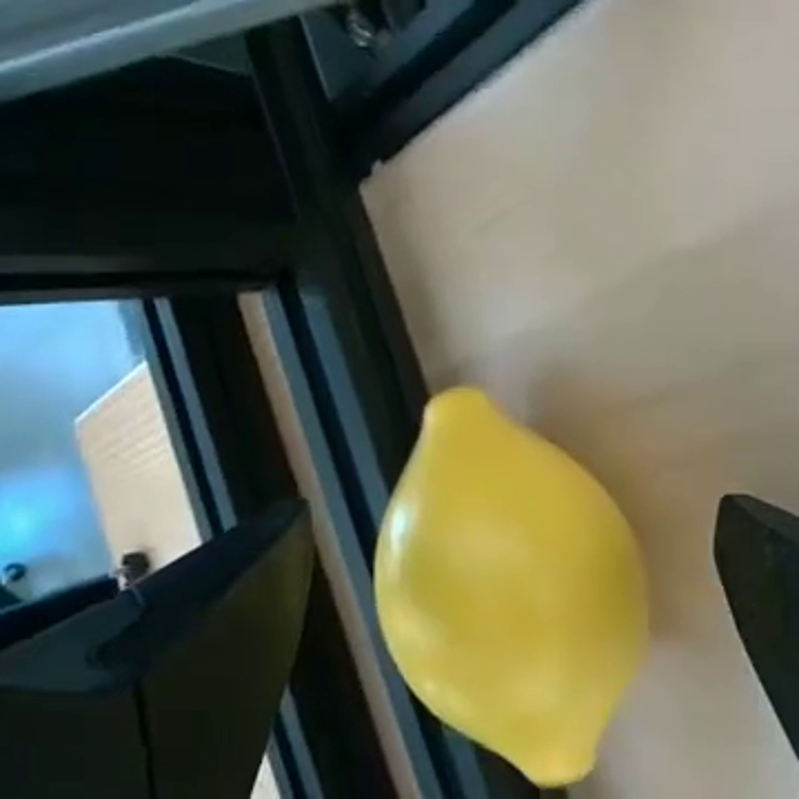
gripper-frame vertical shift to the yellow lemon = down: 8 millimeters
